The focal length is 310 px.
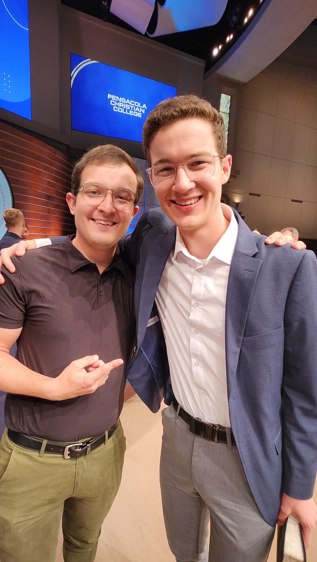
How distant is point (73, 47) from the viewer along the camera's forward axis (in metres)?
8.52

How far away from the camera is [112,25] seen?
9103 mm

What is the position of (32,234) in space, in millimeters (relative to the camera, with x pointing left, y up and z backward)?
(2920, 1052, -7076)

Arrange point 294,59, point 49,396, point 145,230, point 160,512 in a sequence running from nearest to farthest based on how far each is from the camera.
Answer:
point 49,396 → point 145,230 → point 160,512 → point 294,59

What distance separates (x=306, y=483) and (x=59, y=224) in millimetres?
8198

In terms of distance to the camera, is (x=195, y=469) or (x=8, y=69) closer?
(x=195, y=469)

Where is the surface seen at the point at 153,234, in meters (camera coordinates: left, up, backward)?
(0.02, 0.19, -1.29)

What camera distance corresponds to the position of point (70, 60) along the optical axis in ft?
27.6

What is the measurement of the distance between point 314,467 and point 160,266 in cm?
83

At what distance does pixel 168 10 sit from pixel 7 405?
1043 centimetres

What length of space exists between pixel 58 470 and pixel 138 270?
0.81m

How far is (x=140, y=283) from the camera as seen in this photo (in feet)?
3.86

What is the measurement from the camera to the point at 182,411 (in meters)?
1.17

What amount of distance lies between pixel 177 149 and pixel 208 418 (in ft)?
3.01

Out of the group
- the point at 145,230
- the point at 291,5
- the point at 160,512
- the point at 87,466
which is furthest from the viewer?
the point at 291,5

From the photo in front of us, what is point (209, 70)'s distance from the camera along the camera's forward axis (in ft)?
37.3

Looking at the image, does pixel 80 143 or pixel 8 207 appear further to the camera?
pixel 80 143

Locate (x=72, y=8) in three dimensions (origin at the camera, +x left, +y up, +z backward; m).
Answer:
(2.27, 7.05, -8.41)

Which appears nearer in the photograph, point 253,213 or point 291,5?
point 291,5

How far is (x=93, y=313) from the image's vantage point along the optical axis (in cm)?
113

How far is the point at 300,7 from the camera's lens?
321 inches

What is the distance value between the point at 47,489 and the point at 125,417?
2.12 m

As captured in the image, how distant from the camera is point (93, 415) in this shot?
112 cm
